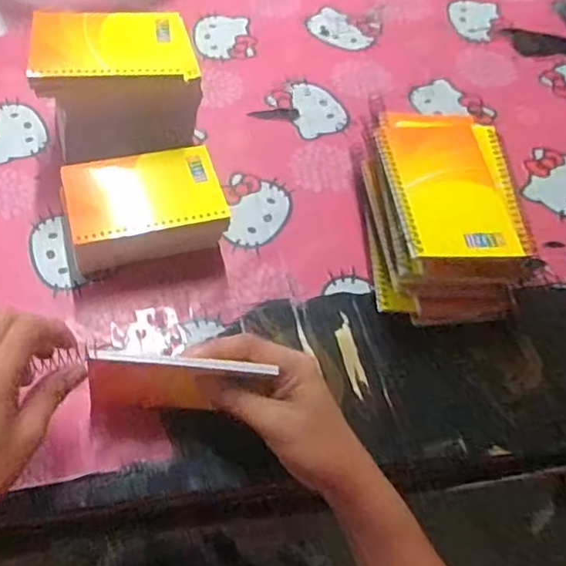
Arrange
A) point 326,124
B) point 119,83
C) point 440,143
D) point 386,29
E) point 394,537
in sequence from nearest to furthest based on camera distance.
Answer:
point 394,537
point 119,83
point 440,143
point 326,124
point 386,29

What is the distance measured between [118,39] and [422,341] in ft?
1.213

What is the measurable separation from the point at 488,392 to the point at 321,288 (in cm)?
15.4

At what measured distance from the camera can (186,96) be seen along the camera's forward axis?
0.537 meters

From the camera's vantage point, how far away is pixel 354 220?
61.3cm

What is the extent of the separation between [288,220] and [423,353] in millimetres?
165

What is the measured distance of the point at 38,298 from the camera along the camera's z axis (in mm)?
506

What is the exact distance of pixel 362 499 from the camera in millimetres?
447

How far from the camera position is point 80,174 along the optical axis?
498 mm

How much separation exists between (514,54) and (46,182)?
1.908 feet

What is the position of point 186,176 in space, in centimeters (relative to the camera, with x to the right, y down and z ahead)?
(-8.7, -9.5, 52.1)

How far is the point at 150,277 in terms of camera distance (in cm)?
54.1

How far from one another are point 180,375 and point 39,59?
0.940 feet

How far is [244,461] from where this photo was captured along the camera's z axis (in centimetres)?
49.1

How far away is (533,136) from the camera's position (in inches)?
28.64

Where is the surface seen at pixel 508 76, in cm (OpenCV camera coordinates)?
(25.2, -24.7, 76.3)

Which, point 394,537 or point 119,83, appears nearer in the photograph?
point 394,537

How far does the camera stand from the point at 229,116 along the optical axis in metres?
0.658

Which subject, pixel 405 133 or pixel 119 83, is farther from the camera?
pixel 405 133

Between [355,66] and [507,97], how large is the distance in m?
0.170

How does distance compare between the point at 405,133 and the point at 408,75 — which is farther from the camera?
the point at 408,75

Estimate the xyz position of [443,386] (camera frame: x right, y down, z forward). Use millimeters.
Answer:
(121, 79, 560)

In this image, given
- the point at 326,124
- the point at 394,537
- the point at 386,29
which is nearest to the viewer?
the point at 394,537
